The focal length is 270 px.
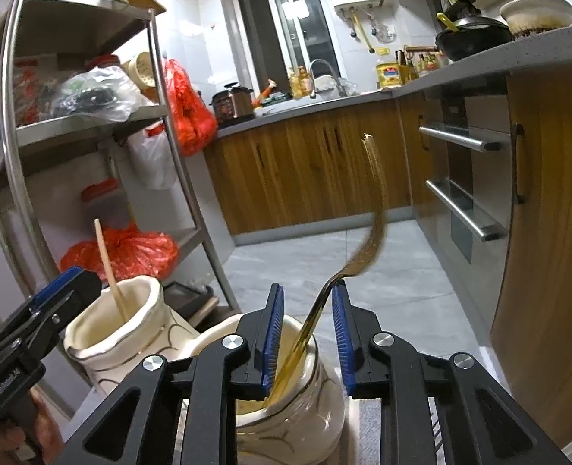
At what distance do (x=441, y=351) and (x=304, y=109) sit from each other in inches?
52.07

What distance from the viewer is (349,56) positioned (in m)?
1.64

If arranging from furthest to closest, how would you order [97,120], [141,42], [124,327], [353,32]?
[353,32], [141,42], [97,120], [124,327]

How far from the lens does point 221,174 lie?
5.379ft

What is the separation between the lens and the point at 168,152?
3.278 feet

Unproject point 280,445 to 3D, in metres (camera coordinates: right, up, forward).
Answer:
(-0.005, -0.104, 0.100)

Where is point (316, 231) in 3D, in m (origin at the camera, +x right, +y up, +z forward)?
(0.192, 0.004, 1.677)

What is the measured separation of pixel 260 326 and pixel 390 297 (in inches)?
39.81

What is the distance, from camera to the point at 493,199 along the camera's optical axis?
18.35 inches

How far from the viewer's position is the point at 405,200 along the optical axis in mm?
1476

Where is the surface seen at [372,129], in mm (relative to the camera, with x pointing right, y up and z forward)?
(472, 572, 1343)

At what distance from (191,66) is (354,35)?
47.73 inches

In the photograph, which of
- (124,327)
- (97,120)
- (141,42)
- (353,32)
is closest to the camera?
(124,327)

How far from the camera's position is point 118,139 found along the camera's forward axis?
0.83 m

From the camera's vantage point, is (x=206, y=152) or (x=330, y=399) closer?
(x=330, y=399)

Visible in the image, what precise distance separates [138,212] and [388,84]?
1.61 meters

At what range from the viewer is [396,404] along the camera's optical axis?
52 millimetres

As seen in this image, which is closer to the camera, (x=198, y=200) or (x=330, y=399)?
(x=330, y=399)

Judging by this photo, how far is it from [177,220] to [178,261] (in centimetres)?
63.3

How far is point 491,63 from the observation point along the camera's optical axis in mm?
285

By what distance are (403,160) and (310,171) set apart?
546mm

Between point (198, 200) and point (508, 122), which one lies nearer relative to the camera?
point (508, 122)

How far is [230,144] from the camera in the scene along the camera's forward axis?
5.048 ft
